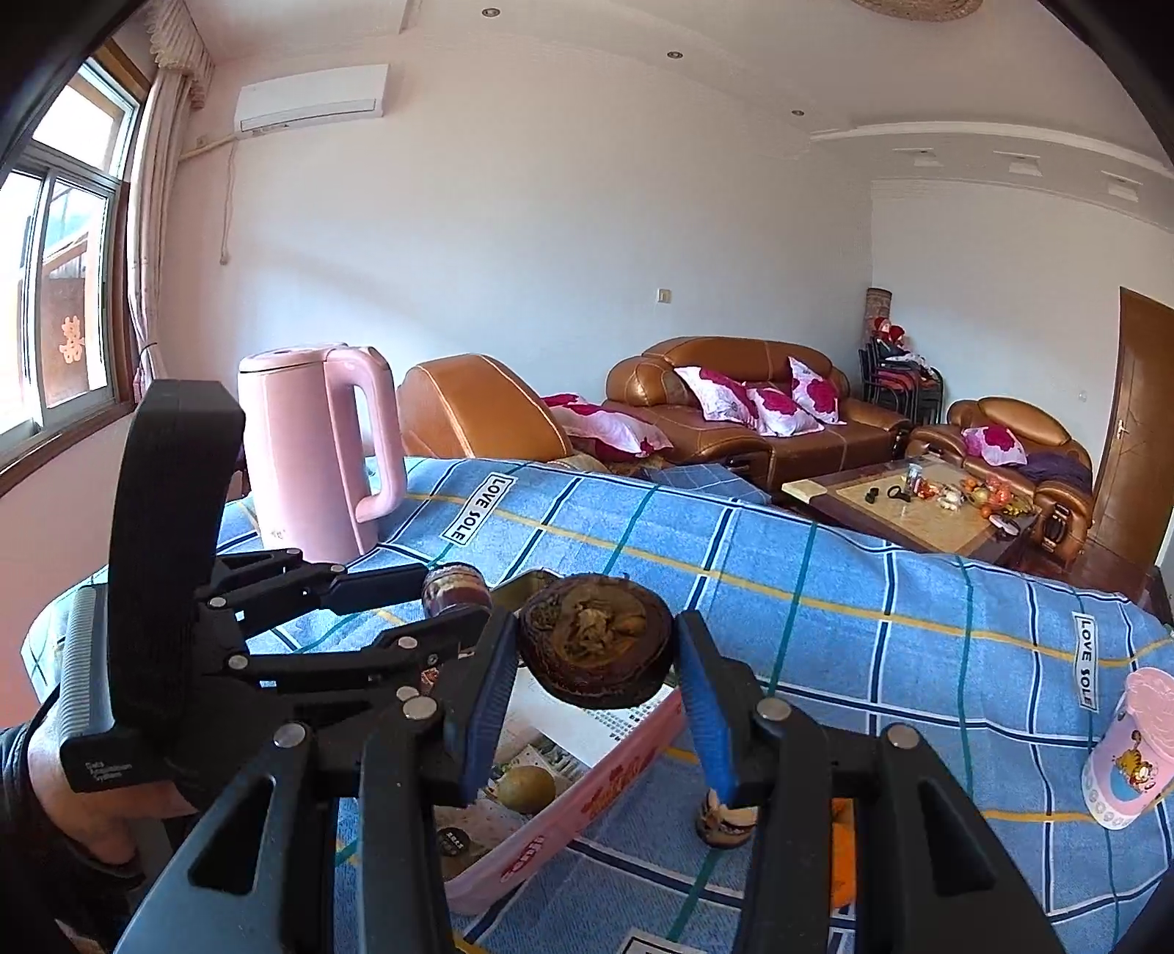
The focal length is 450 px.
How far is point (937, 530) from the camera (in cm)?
116.2
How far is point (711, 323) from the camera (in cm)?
277.1
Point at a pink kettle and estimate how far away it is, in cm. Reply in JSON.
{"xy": [315, 501], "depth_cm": 37.5}
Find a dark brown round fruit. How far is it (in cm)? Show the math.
Pixel: (593, 637)
Edges: (518, 641), (673, 641)
Size in the image = 673 - 518 = 155 px
Real size: about 3.9 cm
Depth = focal length * real size / size in the image = 450 * 3.9 / 155 = 11.3 cm
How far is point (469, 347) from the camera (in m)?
2.192
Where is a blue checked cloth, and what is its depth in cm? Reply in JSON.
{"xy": [870, 634], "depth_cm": 28.8}
